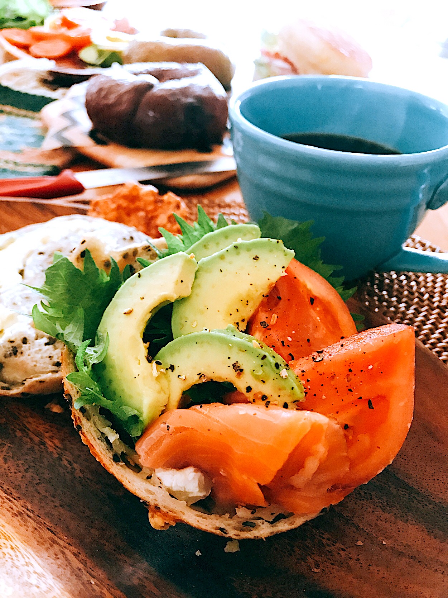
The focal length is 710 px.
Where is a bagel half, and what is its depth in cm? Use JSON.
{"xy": [155, 489], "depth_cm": 24.1}
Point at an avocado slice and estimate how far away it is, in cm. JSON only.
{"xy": [129, 331], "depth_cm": 24.9}
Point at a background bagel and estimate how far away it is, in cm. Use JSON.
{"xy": [181, 55], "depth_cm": 61.6}
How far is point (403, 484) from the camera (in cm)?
28.0
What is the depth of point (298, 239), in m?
0.32
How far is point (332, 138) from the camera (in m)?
0.36
